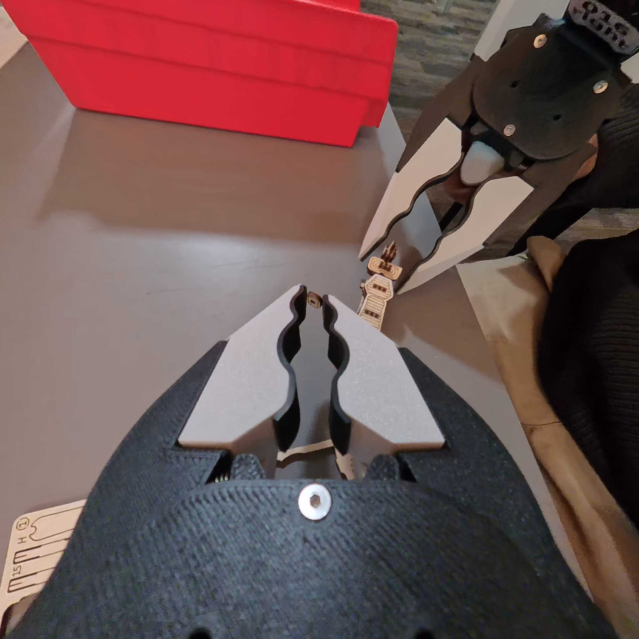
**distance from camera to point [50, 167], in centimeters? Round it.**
That's 21cm.

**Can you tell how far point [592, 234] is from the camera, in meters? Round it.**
It's roughly 1.54m from the lens.

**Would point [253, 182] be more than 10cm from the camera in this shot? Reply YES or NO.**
YES.

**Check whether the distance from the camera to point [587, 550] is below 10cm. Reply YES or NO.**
NO.

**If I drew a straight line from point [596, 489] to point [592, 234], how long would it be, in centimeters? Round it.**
Approximately 195cm.

